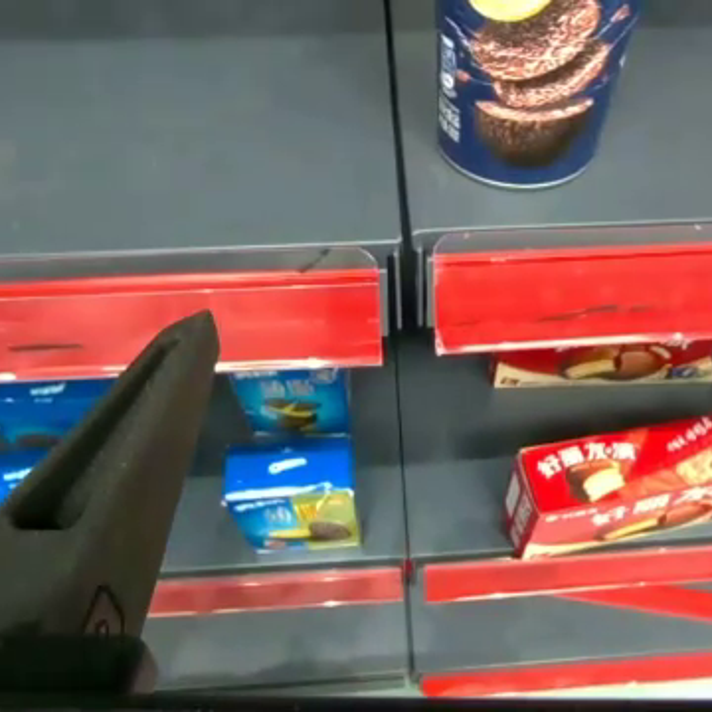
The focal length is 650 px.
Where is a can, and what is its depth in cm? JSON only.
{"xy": [531, 58], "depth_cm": 20.3}
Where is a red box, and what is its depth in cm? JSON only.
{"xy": [610, 487], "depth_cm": 47.8}
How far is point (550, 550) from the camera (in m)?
0.532
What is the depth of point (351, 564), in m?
0.532
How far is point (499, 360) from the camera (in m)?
0.599
